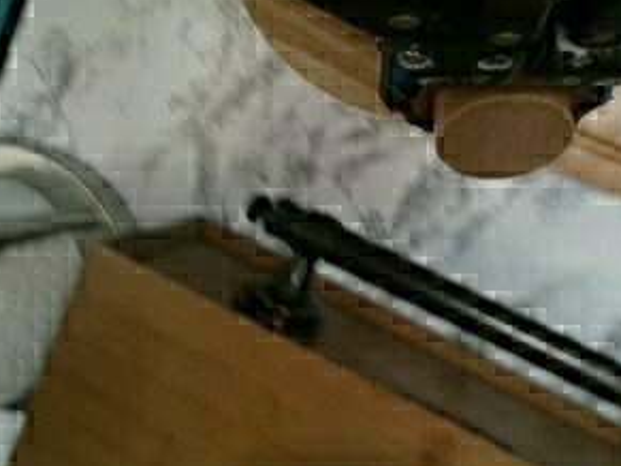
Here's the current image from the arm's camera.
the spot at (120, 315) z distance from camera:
13 inches
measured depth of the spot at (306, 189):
17 inches
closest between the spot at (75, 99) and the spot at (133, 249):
The spot at (133, 249)
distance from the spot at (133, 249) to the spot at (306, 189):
5 inches
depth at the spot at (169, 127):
17 inches
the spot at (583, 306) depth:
15 inches
